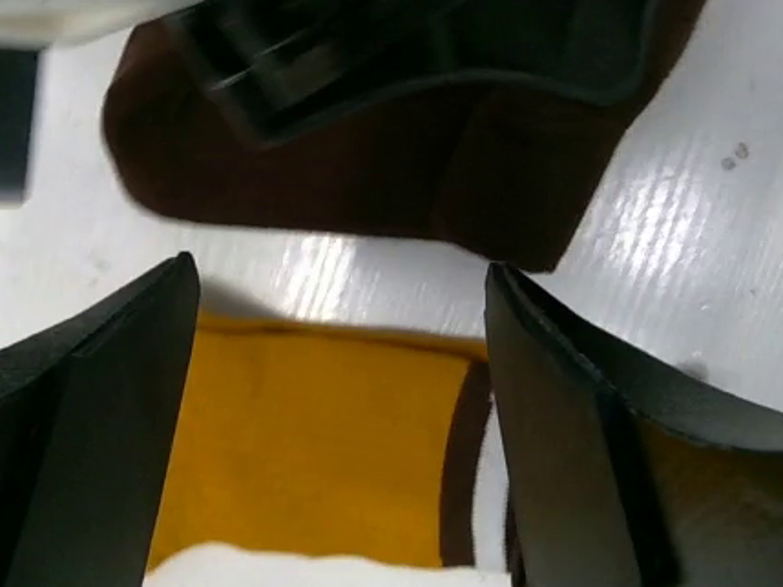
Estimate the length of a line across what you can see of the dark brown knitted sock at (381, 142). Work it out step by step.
Real span ~ 16.4 cm
Edges: (118, 173), (639, 112)
Span in the image = sqrt((639 - 118)**2 + (173 - 112)**2) = 525 px
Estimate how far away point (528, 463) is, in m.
0.112
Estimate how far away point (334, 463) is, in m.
0.241
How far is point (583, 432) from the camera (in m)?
0.084
